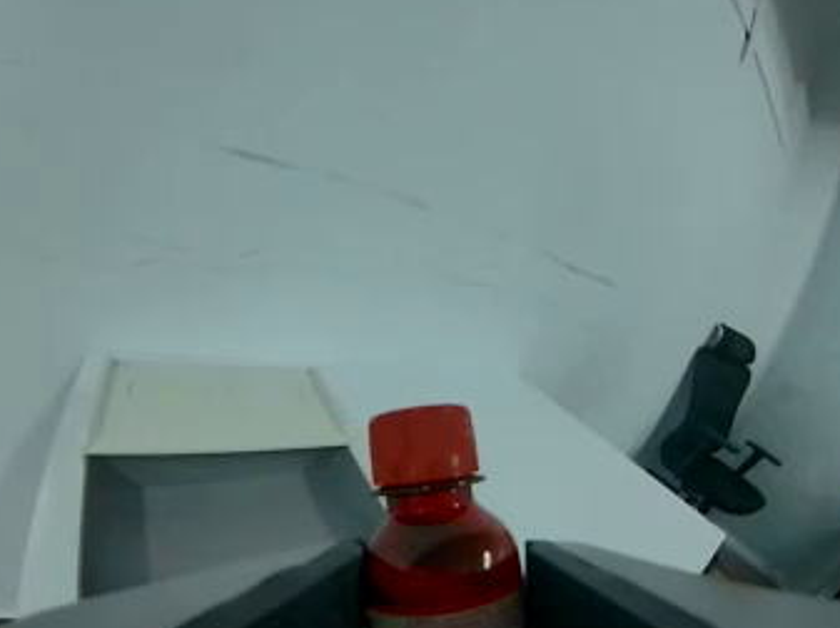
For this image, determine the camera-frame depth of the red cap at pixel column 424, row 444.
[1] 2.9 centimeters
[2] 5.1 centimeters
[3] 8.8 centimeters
3

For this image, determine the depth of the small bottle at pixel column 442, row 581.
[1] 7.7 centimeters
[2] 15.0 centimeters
1

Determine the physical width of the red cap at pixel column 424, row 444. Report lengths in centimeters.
1.8 centimeters

